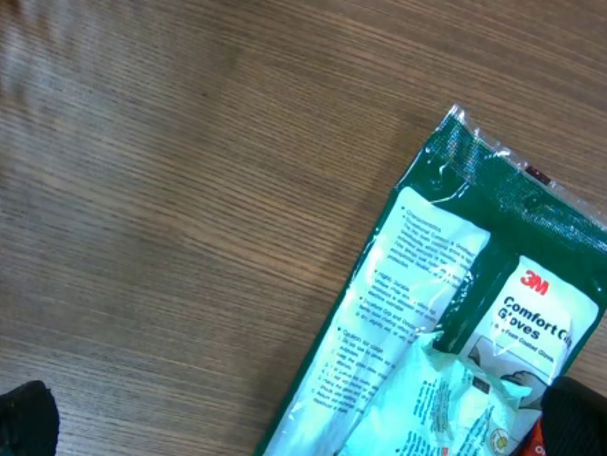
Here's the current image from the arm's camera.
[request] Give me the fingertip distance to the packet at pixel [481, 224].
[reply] ~6.5 inches
